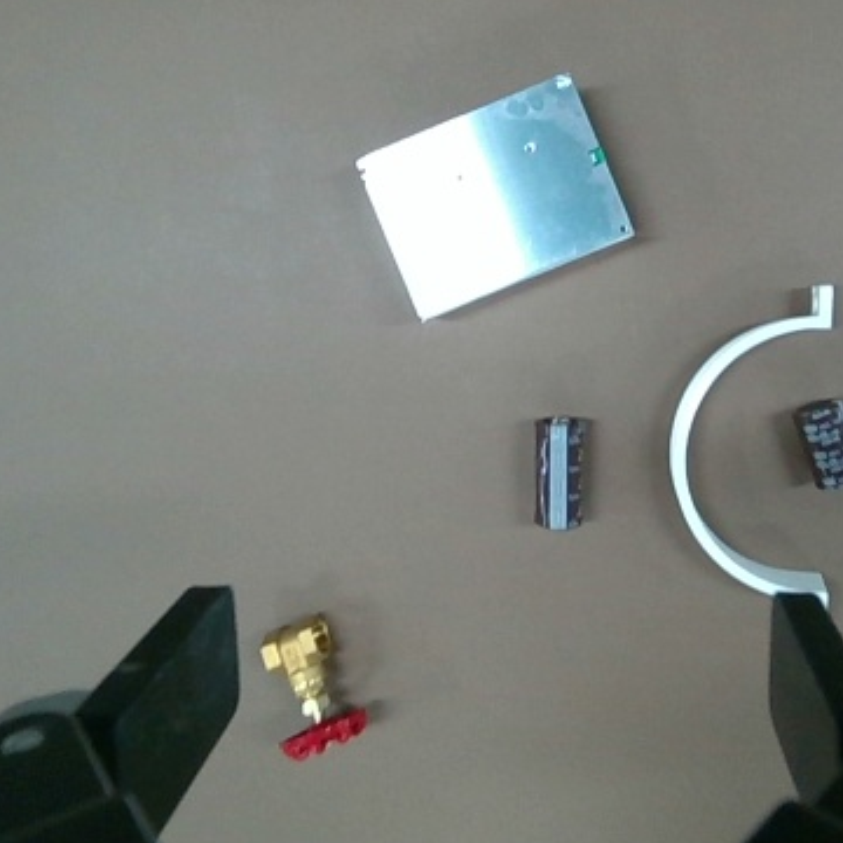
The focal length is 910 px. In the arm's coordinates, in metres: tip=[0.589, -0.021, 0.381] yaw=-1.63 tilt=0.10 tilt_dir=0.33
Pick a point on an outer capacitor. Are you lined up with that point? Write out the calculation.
Outer capacitor: at (560, 434)
Spot straight below the gripper: (569, 402)
Gap right in the picture ≈ -0.005 m
Gap up in the picture ≈ -0.014 m
Picture right, in the arm's axes = (cos(yaw), sin(yaw)) = (cos(-1.63), sin(-1.63)) = (-0.059, -0.998)
Picture up, in the arm's axes = (-sin(yaw), cos(yaw)) = (0.998, -0.059)
Move = gap right × picture right + gap up × picture up = -0.005 × (-0.059, -0.998) + (-0.014) × (0.998, -0.059) = (-0.014, 0.006) m
Goal = tip + move = (0.589, -0.021) + (-0.014, 0.006) = (0.575, -0.015) m
Length of the move = √((-0.014)² + 0.006²) = 0.015 m
Lined up (within 0.02 m)? 0.015 < 0.02, so yes
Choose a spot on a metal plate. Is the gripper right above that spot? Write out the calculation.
Metal plate: at (497, 195)
Spot straight below the gripper: (569, 402)
Gap right in the picture ≈ -0.036 m
Gap up in the picture ≈ 0.122 m
Picture right, in the arm's axes = (cos(yaw), sin(yaw)) = (cos(-1.63), sin(-1.63)) = (-0.059, -0.998)
Picture up, in the arm's axes = (-sin(yaw), cos(yaw)) = (0.998, -0.059)
Move = gap right × picture right + gap up × picture up = -0.036 × (-0.059, -0.998) + 0.122 × (0.998, -0.059) = (0.124, 0.029) m
Goal = tip + move = (0.589, -0.021) + (0.124, 0.029) = (0.713, 0.008) m
Length of the move = √(0.124² + 0.029²) = 0.127 m
Lined up (within 0.02 m)? 0.127 ≥ 0.02, so no
